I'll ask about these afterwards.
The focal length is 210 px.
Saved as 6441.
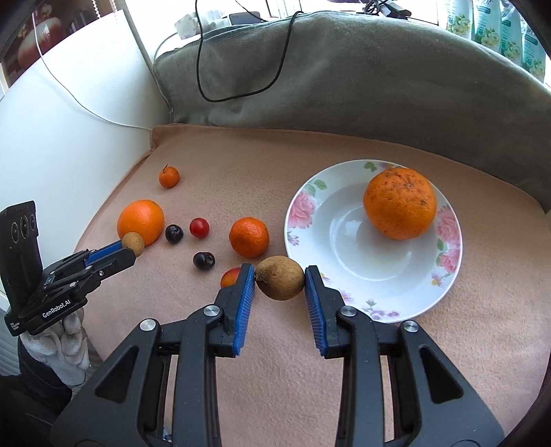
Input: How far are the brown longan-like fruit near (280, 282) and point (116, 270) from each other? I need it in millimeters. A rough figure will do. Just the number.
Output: 147
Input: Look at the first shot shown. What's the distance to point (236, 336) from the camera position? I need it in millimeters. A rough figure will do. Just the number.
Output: 70
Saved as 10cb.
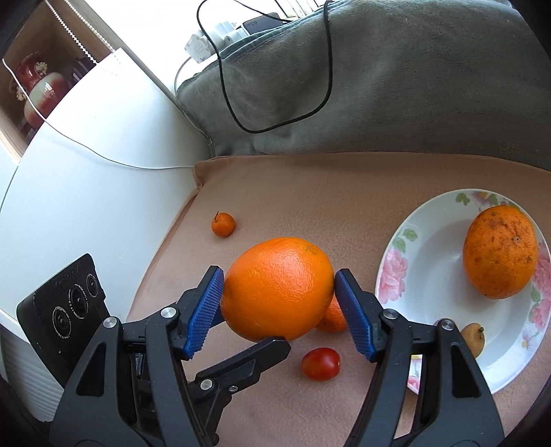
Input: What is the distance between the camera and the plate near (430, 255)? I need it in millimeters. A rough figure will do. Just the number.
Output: 147
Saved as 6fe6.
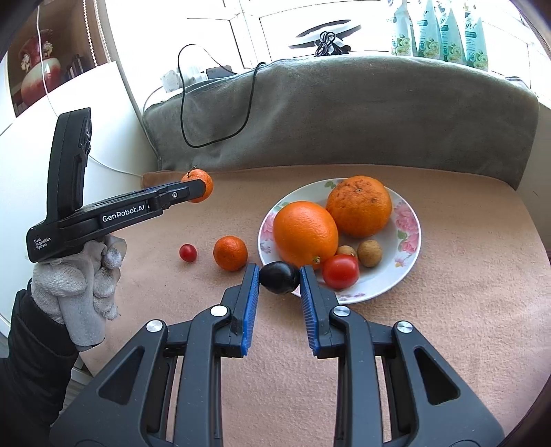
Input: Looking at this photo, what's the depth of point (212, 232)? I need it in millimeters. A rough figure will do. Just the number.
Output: 310
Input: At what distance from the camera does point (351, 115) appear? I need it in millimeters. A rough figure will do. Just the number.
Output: 261
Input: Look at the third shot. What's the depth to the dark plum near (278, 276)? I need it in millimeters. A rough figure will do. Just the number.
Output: 117
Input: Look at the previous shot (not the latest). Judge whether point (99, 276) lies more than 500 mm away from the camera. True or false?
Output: False
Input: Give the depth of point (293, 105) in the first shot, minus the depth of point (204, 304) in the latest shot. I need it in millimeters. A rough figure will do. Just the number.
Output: 47
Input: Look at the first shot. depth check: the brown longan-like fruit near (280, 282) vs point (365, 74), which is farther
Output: point (365, 74)
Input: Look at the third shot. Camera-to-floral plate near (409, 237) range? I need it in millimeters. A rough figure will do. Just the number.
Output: 188
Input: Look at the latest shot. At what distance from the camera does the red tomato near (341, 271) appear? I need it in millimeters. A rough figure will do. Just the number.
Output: 170
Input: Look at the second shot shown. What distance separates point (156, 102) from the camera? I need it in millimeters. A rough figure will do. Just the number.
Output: 341
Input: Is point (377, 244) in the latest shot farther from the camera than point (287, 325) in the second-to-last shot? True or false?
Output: True
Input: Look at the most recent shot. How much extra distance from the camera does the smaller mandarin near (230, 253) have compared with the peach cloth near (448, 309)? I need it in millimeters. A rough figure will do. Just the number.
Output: 94
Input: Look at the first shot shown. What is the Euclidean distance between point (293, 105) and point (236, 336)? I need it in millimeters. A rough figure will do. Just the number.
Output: 279
